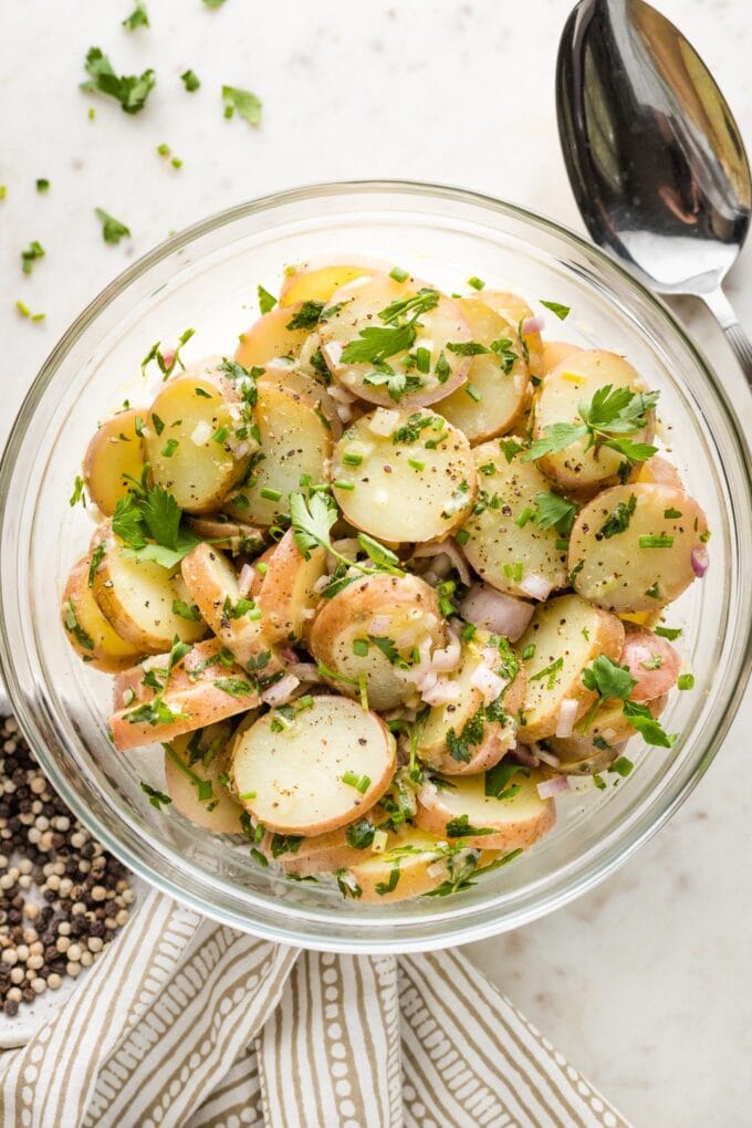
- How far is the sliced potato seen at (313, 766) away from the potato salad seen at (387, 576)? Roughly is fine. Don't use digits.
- Fifty-seven millimetres.
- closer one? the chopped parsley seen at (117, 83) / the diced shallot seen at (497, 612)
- The diced shallot.
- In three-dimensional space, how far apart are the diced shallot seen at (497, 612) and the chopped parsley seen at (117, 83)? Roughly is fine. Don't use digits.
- Two hundred thirty-nine millimetres.
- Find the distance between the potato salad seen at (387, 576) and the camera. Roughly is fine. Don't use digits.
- Four hundred fifty-eight millimetres.
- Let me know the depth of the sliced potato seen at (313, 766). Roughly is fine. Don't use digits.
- Four hundred seventy millimetres.
